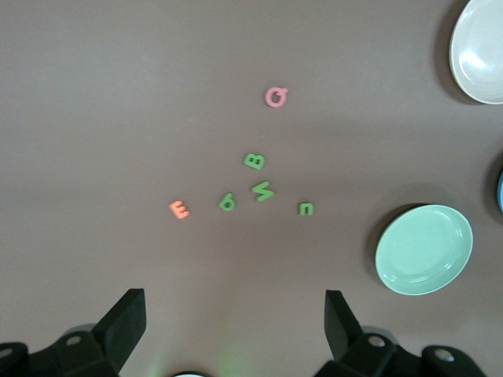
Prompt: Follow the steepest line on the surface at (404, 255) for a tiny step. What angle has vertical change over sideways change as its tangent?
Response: 1°

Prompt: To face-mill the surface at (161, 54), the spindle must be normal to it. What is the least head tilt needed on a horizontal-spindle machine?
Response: 90°

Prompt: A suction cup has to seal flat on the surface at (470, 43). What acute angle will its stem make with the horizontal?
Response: 82°

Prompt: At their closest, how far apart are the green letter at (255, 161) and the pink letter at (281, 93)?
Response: 0.083 m

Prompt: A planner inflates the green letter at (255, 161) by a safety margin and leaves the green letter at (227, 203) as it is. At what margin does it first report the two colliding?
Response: 0.057 m

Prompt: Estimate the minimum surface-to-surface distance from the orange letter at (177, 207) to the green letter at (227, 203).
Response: 0.056 m

